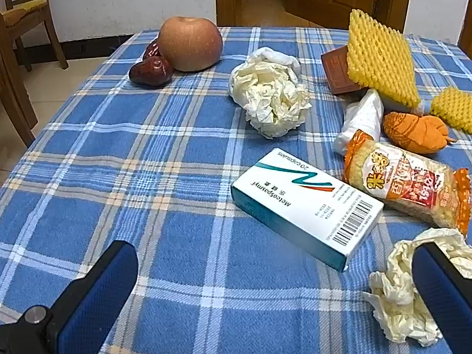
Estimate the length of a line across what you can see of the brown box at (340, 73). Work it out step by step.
Actual span ≈ 4.8 cm
Opposite edges: (330, 50), (348, 93)
Span in pixels = sqrt((348 - 330)^2 + (93 - 50)^2) = 47 px
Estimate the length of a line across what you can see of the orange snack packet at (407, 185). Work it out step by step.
Actual span ≈ 4.2 cm
Opposite edges: (398, 211), (419, 154)
Span in pixels = sqrt((419 - 398)^2 + (211 - 154)^2) = 61 px
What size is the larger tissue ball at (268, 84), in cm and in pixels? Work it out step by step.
Actual span ≈ 7.5 cm
Opposite edges: (248, 55), (297, 128)
Span in pixels = sqrt((297 - 248)^2 + (128 - 55)^2) = 88 px
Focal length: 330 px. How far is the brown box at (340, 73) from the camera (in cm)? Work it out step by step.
Distance = focal length * actual span / span in pixels = 330 * 4.8 / 47 = 33.7 cm
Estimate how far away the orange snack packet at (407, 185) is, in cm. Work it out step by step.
Distance = focal length * actual span / span in pixels = 330 * 4.2 / 61 = 22.7 cm
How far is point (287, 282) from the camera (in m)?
0.179
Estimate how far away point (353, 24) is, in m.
0.281
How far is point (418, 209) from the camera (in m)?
0.207
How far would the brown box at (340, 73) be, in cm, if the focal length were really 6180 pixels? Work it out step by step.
Distance = focal length * actual span / span in pixels = 6180 * 4.8 / 47 = 631.1 cm
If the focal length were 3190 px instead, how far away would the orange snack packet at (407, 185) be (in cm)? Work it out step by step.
Distance = focal length * actual span / span in pixels = 3190 * 4.2 / 61 = 219.6 cm
